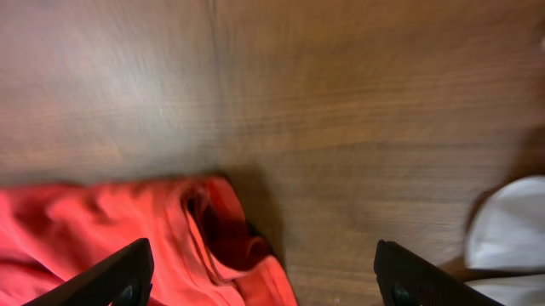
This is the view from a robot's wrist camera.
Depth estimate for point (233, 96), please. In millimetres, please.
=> 149 mm.
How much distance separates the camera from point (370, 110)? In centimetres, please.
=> 13.4 cm.
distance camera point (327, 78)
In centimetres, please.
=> 13.5 cm.
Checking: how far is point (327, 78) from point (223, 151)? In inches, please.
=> 2.7 in.
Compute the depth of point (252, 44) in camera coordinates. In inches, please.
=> 5.5 in.
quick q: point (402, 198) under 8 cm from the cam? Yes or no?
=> No.
